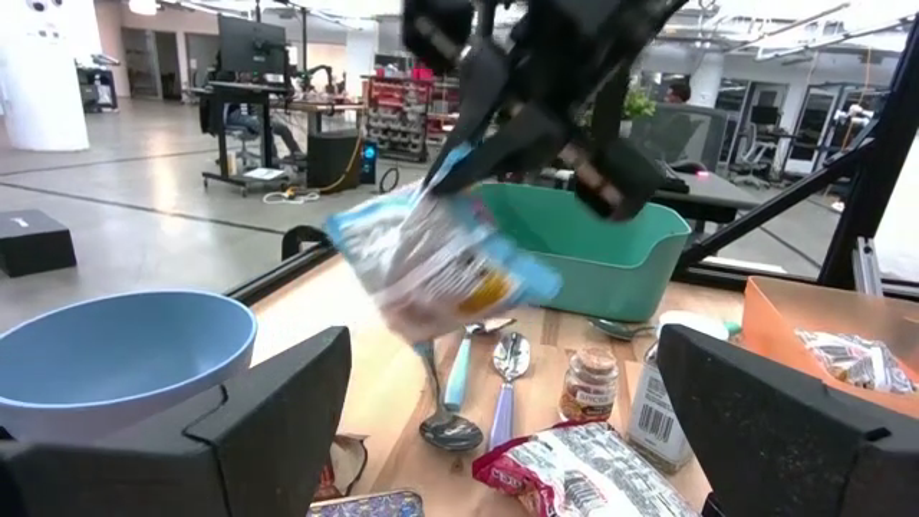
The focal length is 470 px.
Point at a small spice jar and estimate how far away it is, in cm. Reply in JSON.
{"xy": [589, 389], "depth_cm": 35.9}
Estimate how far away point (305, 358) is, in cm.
8.7
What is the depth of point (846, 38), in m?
4.018
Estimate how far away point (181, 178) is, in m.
4.775
